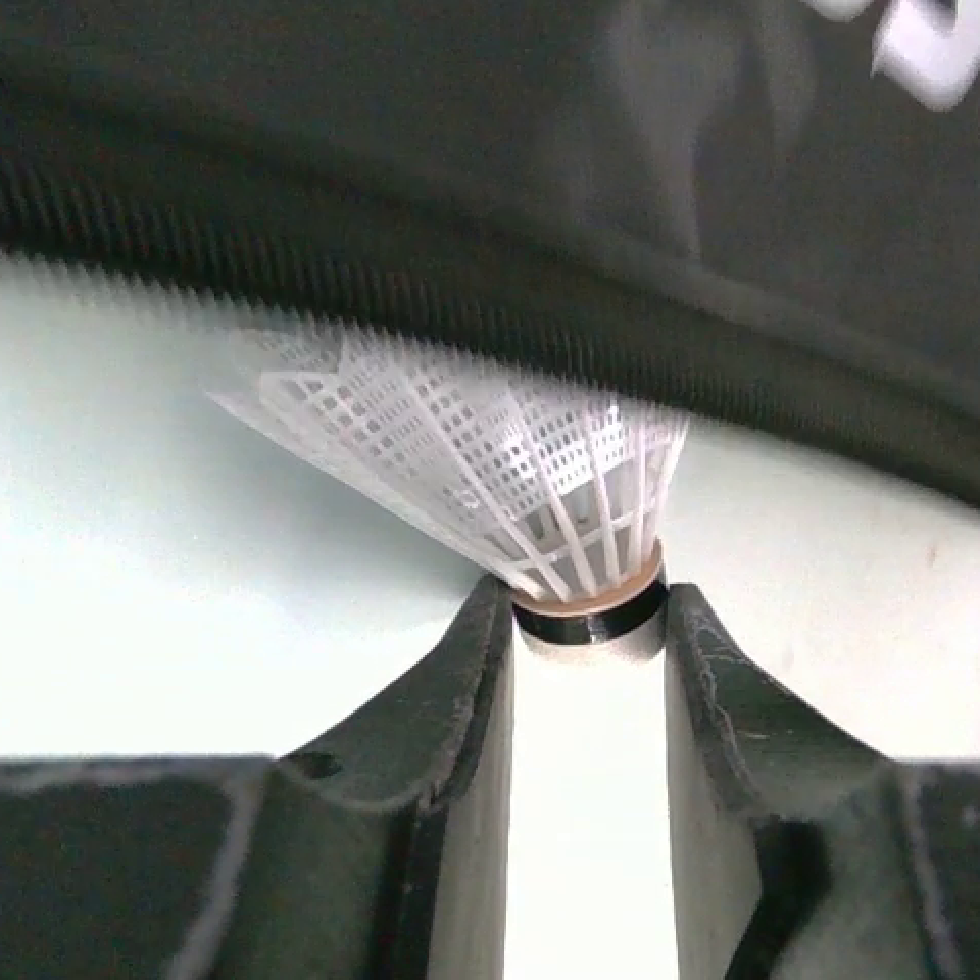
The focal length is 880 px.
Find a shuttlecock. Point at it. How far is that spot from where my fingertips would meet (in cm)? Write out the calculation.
Where the fingertips would meet: at (598, 596), depth: about 14.9 cm
Shuttlecock: at (519, 460), depth: about 11.3 cm
Forward = object depth - fingertip depth = 11.3 - 14.9 = -3.6 cm
Right of the fingertips: about -1.0 cm
Down from the fingertips: about -2.2 cm
Distance = sqrt(forward^2 + right^2 + down^2) = sqrt((-3.6)^2 + (-1.0)^2 + (-2.2)^2) = 4.3 cm
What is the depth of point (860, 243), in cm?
14.9
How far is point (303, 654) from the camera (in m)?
0.133
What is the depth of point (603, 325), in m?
0.116
